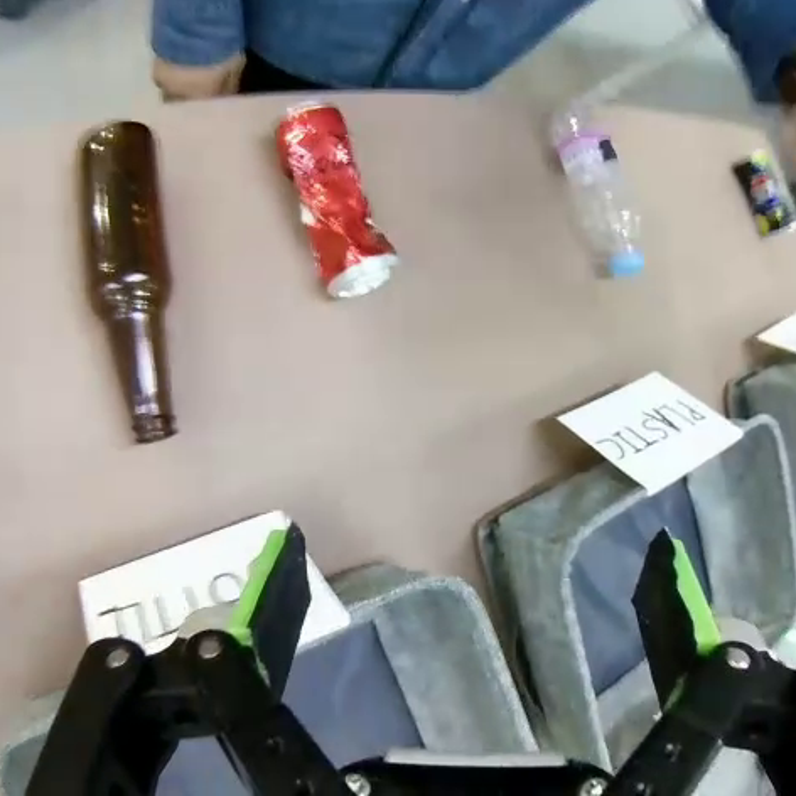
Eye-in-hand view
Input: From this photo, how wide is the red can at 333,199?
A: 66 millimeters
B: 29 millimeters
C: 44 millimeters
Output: C
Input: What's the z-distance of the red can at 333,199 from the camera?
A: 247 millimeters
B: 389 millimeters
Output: B
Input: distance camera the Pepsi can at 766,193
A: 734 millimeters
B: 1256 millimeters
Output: A
